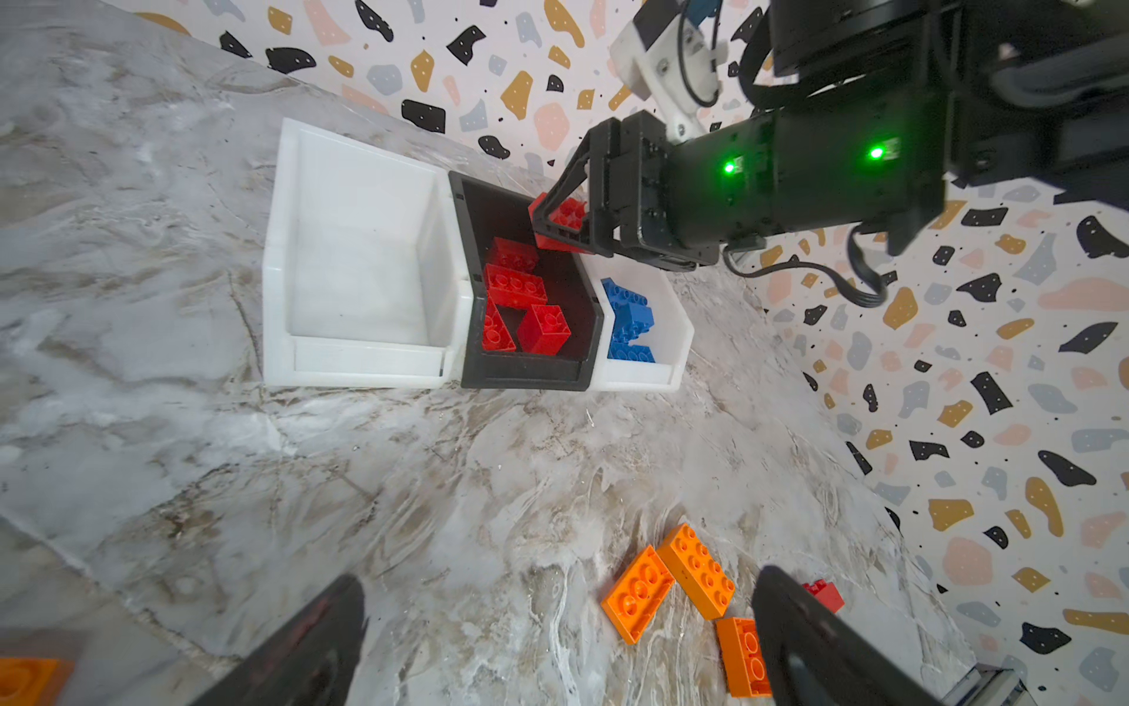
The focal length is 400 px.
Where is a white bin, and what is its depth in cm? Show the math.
Pixel: (366, 280)
Edge pixels: (364, 386), (370, 146)
Span in the image = sqrt((370 - 364)**2 + (386 - 146)**2) = 240 px
Real span ~ 18.5 cm
Distance = focal length * real span / span in the image = 400 * 18.5 / 240 = 30.8 cm
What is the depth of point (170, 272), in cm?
26.9
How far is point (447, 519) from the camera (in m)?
0.271
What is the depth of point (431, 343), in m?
0.331
